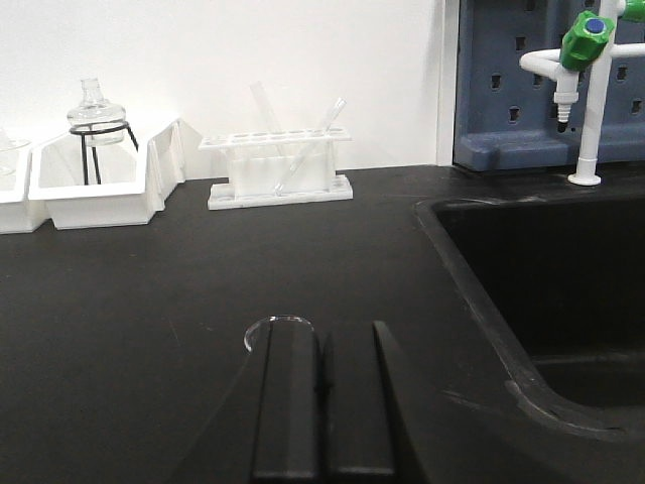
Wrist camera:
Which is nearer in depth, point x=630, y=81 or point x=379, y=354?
point x=379, y=354
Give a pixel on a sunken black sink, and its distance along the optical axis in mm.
x=565, y=272, 751 millimeters
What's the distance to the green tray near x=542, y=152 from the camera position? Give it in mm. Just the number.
can't see any green tray
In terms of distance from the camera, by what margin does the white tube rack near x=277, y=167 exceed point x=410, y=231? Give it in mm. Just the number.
121
